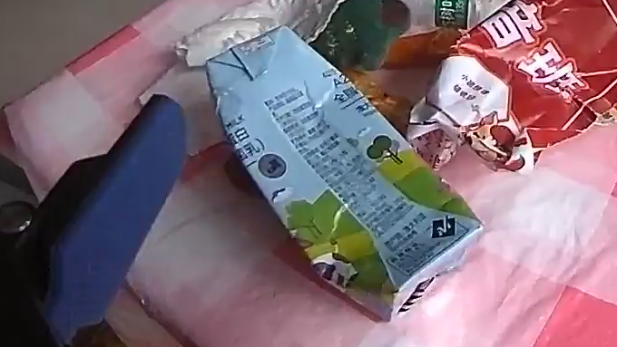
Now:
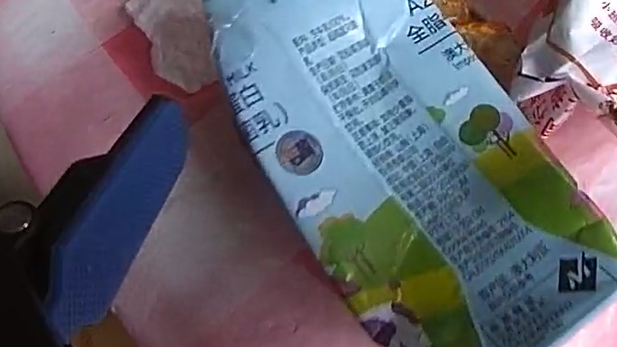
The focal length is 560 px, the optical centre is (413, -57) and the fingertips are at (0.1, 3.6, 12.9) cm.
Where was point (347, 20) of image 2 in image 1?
[297, 91]
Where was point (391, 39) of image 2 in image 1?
[324, 101]
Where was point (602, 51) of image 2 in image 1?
[461, 104]
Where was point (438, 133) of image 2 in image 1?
[354, 153]
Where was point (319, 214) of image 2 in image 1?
[286, 200]
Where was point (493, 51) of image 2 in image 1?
[396, 114]
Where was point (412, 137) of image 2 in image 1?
[339, 156]
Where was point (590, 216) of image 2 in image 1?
[449, 196]
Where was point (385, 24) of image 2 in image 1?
[320, 93]
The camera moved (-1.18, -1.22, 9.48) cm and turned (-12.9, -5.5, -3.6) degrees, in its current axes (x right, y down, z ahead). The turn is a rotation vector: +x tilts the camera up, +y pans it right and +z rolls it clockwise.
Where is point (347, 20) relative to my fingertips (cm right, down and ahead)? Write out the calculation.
Same point in image 1: (297, 91)
Lens distortion: too large to triangulate
Depth by eye ≈ 13.8 cm
Right of the camera = (x − centre x) × depth ÷ focal length = (347 − 413) × 13.8 ÷ 560 = -1.6 cm
Down from the camera = (y − centre y) × depth ÷ focal length = (20 − (-57)) × 13.8 ÷ 560 = 1.9 cm
Offset = (right, down, depth) − fingertips = (-1.6, 1.9, 13.8) − (0.1, 3.6, 12.9) = (-1.7, -1.7, 0.9) cm
Would the fingertips close on that exact spot? maybe
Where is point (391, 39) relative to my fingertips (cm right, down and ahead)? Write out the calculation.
Same point in image 1: (324, 101)
Lens distortion: too large to triangulate
Depth by eye ≈ 14.1 cm
Right of the camera = (x − centre x) × depth ÷ focal length = (391 − 413) × 14.1 ÷ 560 = -0.6 cm
Down from the camera = (y − centre y) × depth ÷ focal length = (39 − (-57)) × 14.1 ÷ 560 = 2.4 cm
Offset = (right, down, depth) − fingertips = (-0.6, 2.4, 14.1) − (0.1, 3.6, 12.9) = (-0.7, -1.2, 1.2) cm
Would the fingertips close on that exact spot? maybe
